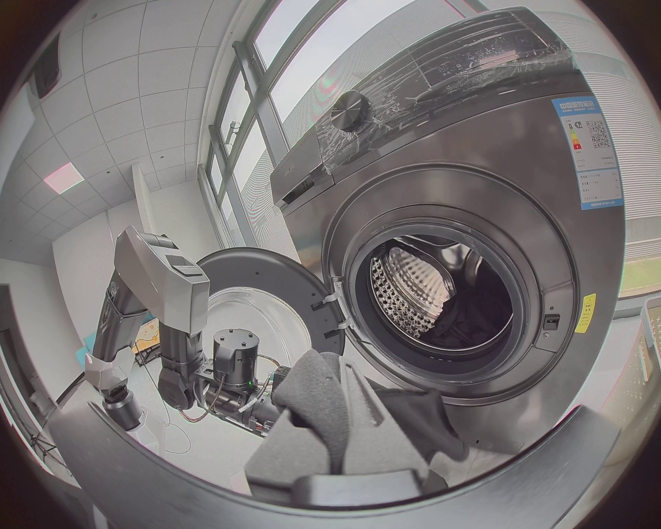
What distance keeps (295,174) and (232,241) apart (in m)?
3.567

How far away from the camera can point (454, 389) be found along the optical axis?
0.267 m

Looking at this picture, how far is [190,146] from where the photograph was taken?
89.55 inches

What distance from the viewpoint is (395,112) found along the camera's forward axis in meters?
0.165

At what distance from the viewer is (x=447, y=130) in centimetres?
14.3

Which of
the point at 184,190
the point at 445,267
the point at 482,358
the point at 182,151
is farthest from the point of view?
the point at 184,190

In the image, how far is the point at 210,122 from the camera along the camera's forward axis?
2017 mm

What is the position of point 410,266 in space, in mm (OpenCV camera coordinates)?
(267, 6, 569)

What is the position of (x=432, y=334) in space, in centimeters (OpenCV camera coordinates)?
(26.9, 18.6, 41.5)

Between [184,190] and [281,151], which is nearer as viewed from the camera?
[281,151]

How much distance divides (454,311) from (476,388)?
0.198m

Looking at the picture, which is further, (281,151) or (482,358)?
(281,151)

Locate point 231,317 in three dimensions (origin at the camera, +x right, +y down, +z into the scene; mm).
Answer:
(-227, 123, 369)

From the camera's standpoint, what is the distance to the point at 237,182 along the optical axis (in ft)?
7.560

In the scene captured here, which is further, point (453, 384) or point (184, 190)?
point (184, 190)

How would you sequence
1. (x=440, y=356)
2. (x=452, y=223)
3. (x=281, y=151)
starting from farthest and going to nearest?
(x=281, y=151) > (x=440, y=356) > (x=452, y=223)

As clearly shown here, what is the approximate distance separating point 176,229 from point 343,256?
418.7 cm

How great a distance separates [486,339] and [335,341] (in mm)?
346

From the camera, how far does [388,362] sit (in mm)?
386

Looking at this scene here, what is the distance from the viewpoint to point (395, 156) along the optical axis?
0.199 m

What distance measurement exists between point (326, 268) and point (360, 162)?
9.50 inches

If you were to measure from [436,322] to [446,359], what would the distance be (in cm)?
14.3

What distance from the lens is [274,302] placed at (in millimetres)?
381
